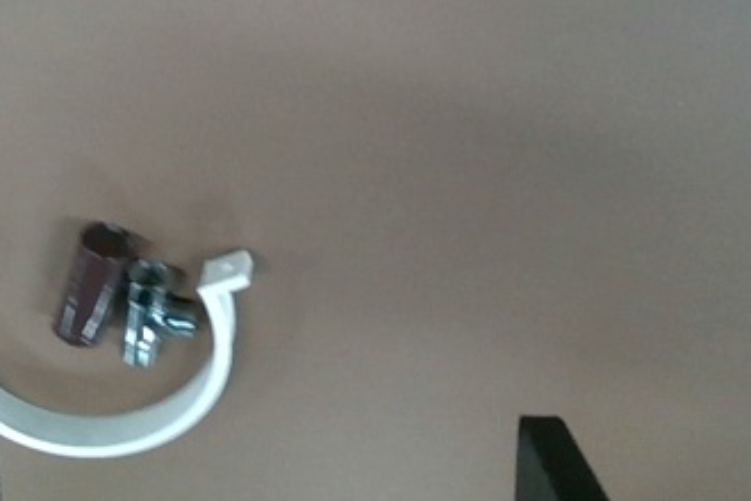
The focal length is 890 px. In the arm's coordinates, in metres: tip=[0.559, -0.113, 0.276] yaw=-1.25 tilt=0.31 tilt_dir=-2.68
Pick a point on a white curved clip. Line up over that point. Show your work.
White curved clip: at (44, 429)
Going straight down, the gripper lands at: (261, 34)
Error right in the picture ≈ -0.134 m
Error up in the picture ≈ -0.229 m
Picture right, in the arm's axes = (cos(yaw), sin(yaw)) = (cos(-1.25), sin(-1.25)) = (0.315, -0.949)
Picture up, in the arm's axes = (-sin(yaw), cos(yaw)) = (0.949, 0.315)
Move = error right × picture right + error up × picture up = -0.134 × (0.315, -0.949) + (-0.229) × (0.949, 0.315) = (-0.260, 0.055) m
Goal = tip + move = (0.559, -0.113) + (-0.260, 0.055) = (0.299, -0.058) m
Distance to move = √((-0.260)² + 0.055²) = 0.266 m
Lined up before the move (within 0.02 m)? 0.266 ≥ 0.02, so no
